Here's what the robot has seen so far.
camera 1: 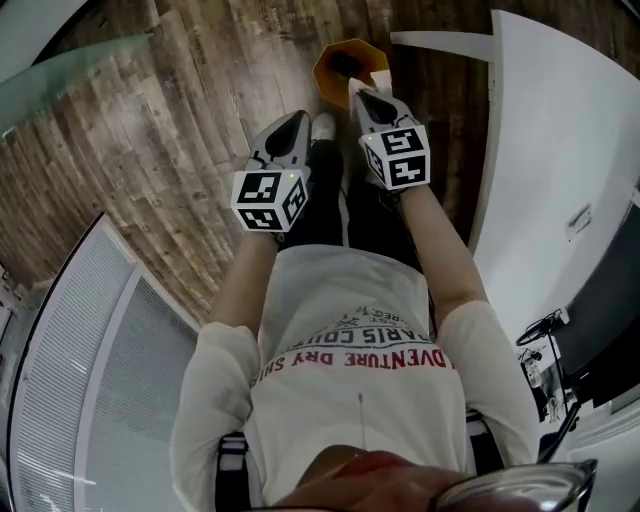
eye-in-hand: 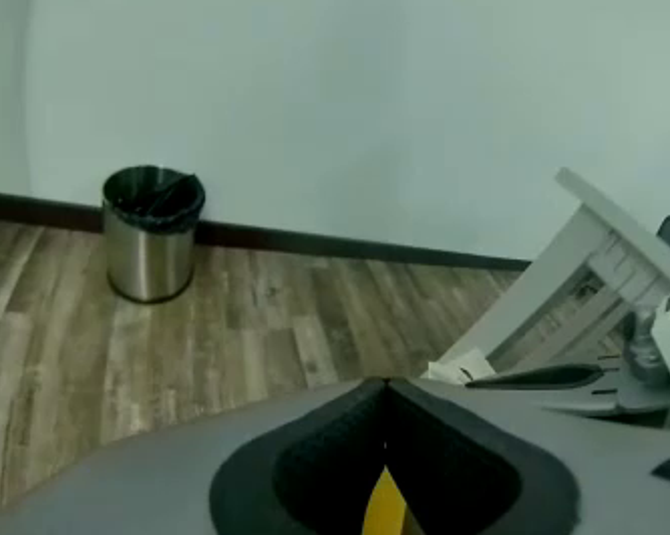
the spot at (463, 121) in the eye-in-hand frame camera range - 0.918 m
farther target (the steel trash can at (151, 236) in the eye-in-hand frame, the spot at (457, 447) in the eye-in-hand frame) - the steel trash can at (151, 236) in the eye-in-hand frame
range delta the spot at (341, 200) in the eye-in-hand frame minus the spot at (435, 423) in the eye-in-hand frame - 0.963 m
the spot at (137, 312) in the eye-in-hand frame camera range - 0.750 m
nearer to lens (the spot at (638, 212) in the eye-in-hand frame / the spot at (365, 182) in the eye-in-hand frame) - the spot at (365, 182) in the eye-in-hand frame
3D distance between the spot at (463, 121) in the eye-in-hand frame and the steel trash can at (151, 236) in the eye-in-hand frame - 1.007 m
